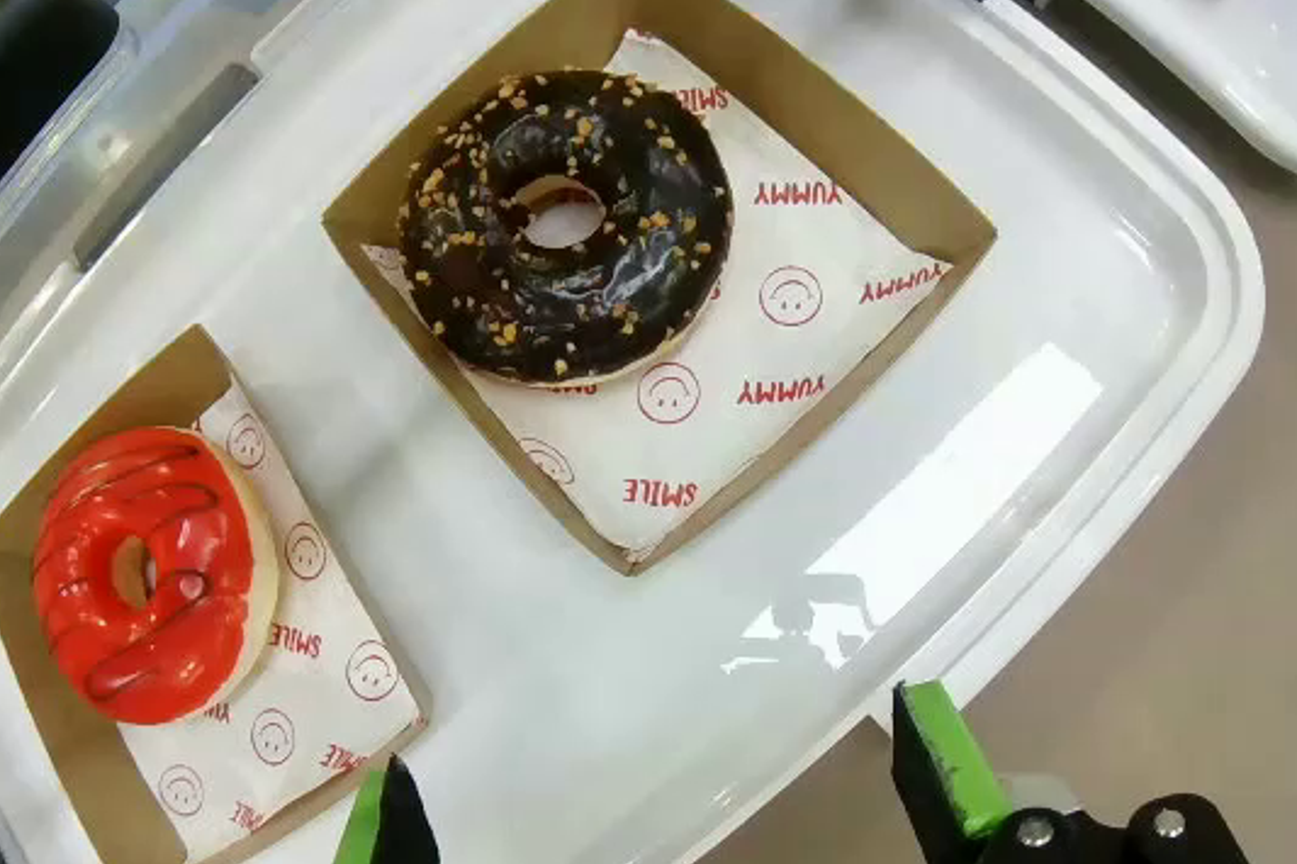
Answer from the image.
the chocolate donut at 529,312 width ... 0.091 metres
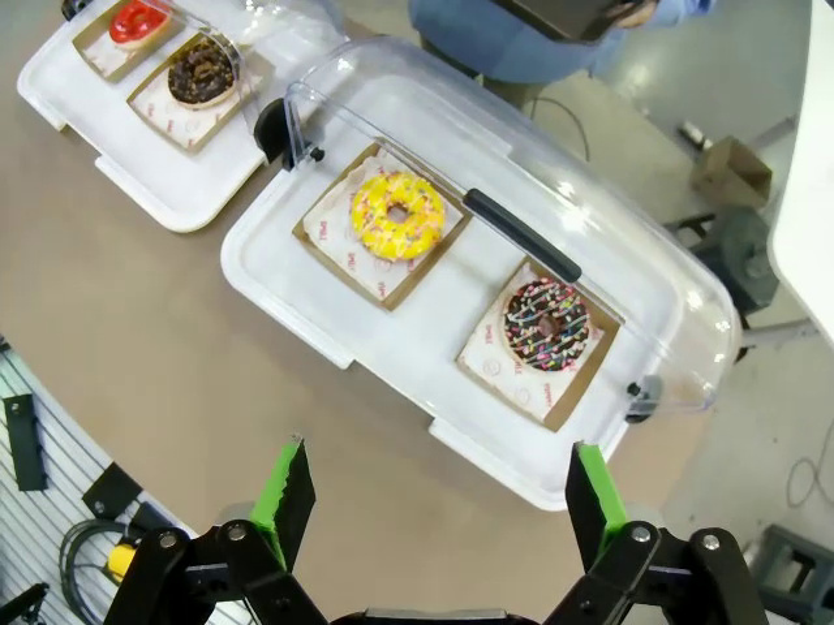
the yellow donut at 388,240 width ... 0.093 metres
